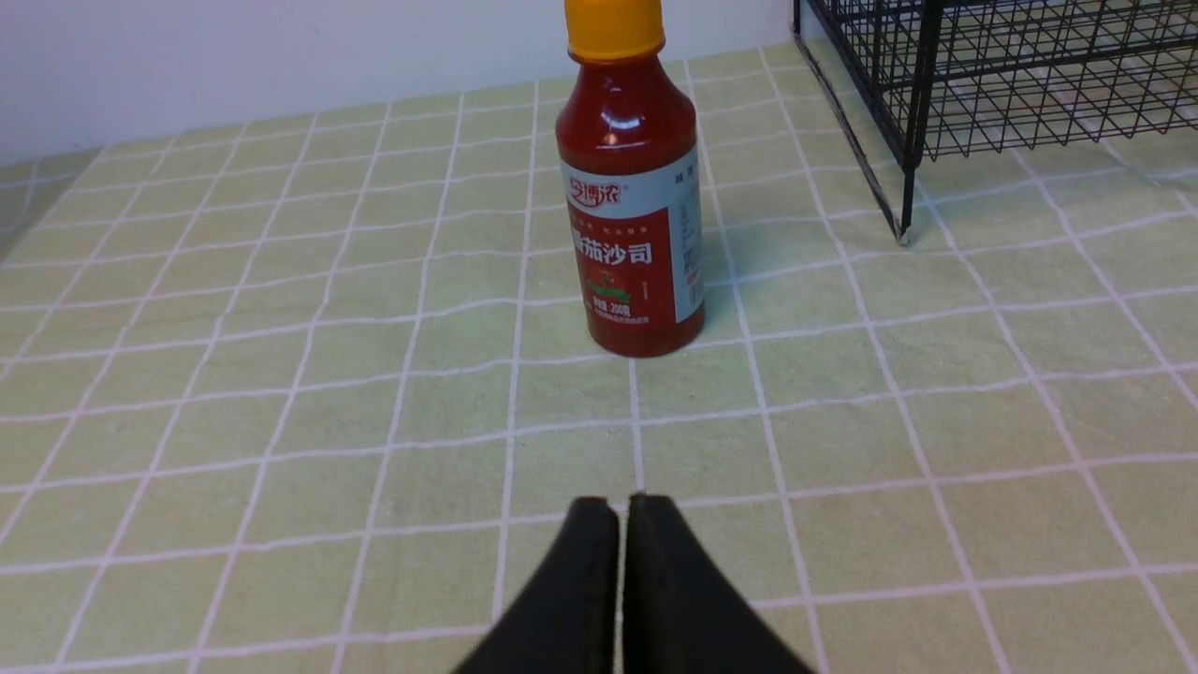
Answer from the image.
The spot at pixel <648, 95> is 108 mm above the work surface.
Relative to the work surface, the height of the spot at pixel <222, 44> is 51 mm.
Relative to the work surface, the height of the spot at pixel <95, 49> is 61 mm.
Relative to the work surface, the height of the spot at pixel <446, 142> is 0 mm.
